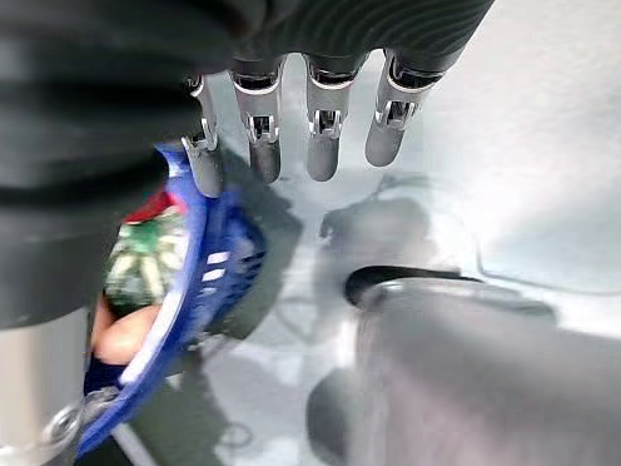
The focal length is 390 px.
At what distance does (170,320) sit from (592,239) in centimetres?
58.6

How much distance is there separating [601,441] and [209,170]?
143 mm

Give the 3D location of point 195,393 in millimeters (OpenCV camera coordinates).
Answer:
(-204, 286, 675)

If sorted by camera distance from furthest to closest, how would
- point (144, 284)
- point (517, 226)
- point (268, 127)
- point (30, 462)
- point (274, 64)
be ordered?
point (517, 226), point (144, 284), point (268, 127), point (274, 64), point (30, 462)

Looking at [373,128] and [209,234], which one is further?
[209,234]

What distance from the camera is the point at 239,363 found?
2.207ft

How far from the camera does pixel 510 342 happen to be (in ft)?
0.524

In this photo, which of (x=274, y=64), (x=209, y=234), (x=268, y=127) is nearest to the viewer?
(x=274, y=64)

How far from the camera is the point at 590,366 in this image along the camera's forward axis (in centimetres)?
13.1

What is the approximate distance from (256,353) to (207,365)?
3.66 inches

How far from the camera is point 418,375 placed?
16.1cm

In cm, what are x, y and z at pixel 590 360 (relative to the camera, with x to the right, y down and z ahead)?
(9.4, 4.3, 13.7)

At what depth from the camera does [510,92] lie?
2.019 ft

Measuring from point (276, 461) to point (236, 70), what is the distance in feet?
2.243

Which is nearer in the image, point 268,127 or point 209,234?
point 268,127

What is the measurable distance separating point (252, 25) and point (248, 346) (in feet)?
2.159

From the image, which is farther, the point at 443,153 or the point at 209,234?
the point at 443,153

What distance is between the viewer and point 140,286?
0.463m

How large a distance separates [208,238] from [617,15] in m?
0.653

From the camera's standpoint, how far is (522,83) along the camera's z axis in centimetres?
61.3

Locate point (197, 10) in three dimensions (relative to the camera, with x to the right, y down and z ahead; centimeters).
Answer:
(-1.4, -2.7, 5.1)

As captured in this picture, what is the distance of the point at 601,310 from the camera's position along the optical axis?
57.4 centimetres

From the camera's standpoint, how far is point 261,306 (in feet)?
2.201
